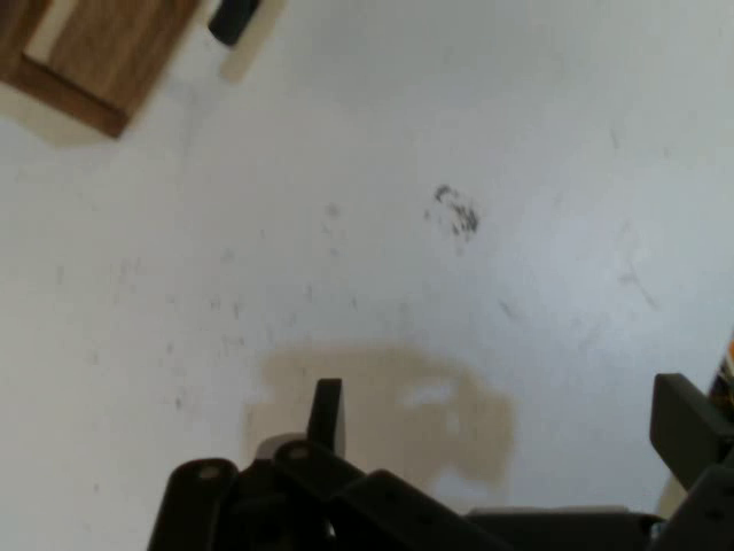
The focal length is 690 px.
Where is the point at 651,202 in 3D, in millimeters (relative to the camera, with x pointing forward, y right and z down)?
(430, 175, -44)

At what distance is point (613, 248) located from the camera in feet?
1.417

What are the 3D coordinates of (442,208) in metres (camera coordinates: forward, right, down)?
(0.448, 0.048, -0.043)

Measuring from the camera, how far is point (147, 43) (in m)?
0.432

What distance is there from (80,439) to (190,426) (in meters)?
0.078

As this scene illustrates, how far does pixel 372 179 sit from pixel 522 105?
10.7cm

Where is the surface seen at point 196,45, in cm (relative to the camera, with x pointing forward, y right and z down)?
(47.4, -11.6, -15.6)

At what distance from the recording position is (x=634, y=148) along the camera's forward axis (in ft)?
1.422

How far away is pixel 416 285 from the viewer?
17.62 inches

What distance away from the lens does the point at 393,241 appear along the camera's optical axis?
451 millimetres

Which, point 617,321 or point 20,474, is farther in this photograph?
point 20,474

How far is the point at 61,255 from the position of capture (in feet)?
1.580

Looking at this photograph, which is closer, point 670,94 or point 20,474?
point 670,94

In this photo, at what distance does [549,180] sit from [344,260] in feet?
0.460

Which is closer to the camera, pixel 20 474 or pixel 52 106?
pixel 52 106

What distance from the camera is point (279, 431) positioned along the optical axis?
45.7 centimetres

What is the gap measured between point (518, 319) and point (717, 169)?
0.150m

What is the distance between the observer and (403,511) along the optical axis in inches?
4.09

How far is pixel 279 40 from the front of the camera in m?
0.468

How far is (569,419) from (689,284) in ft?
0.361

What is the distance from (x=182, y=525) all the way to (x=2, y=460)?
1.456ft
